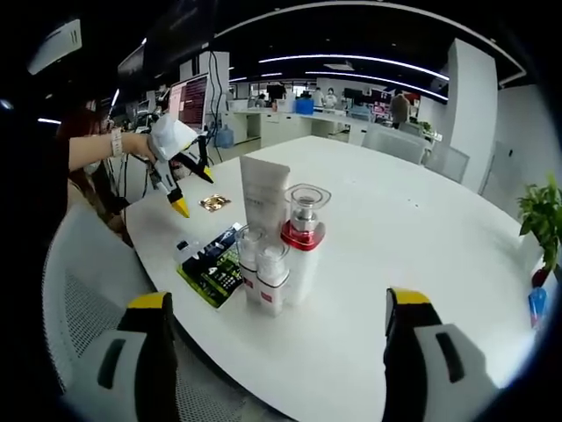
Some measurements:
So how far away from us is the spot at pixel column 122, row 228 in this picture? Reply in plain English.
36.5 cm or so.
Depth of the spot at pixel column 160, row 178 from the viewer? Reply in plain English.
29.1 cm.
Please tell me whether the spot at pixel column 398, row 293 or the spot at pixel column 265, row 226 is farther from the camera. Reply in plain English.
Looks like the spot at pixel column 265, row 226.
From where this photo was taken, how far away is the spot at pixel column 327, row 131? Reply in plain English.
Estimated at 320.3 cm.
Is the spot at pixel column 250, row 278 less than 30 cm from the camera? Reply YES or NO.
YES
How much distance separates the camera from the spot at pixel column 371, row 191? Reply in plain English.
I'd say 52.0 cm.
